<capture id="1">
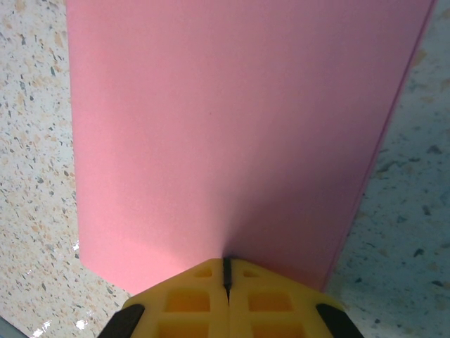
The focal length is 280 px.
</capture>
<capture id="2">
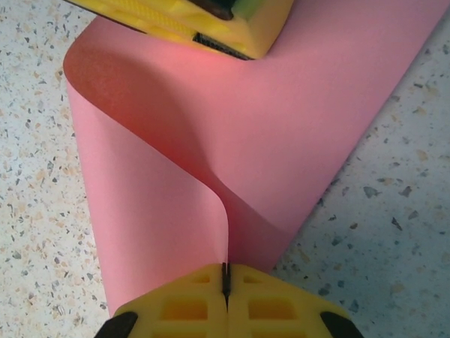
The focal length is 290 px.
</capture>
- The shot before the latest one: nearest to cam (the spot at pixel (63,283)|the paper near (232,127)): The paper near (232,127).
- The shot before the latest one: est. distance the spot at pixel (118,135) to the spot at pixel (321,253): 7.7 centimetres.
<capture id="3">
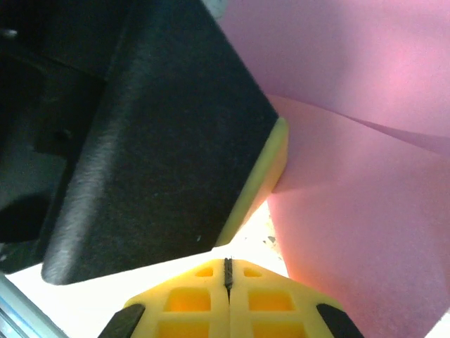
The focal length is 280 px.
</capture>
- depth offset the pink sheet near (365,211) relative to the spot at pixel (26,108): 4.8 centimetres.
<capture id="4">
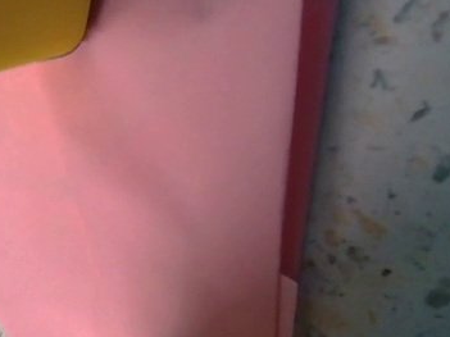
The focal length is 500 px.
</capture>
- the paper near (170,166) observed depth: 7.6 centimetres.
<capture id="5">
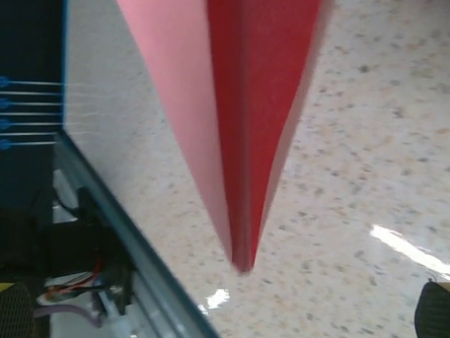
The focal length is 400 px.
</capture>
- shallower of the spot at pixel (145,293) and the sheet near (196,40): The sheet near (196,40).
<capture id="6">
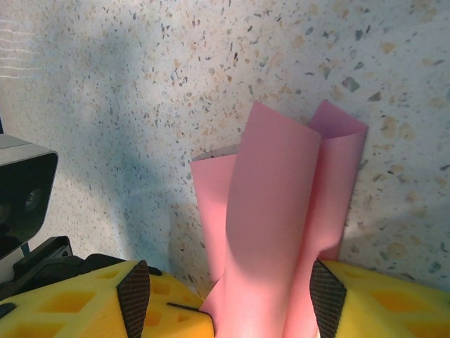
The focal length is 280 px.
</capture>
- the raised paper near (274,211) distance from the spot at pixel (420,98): 4.7 centimetres.
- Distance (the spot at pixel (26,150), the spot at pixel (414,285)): 14.0 centimetres.
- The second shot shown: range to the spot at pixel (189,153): 9.9 centimetres.
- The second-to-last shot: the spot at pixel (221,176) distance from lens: 8.3 centimetres.
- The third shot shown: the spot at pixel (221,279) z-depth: 7.5 centimetres.
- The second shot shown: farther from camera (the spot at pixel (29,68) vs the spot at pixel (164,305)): The spot at pixel (29,68).
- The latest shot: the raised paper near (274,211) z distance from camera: 8.3 centimetres.
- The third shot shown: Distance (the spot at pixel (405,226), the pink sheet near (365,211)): 1.2 centimetres.
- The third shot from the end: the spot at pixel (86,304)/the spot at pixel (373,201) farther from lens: The spot at pixel (86,304).
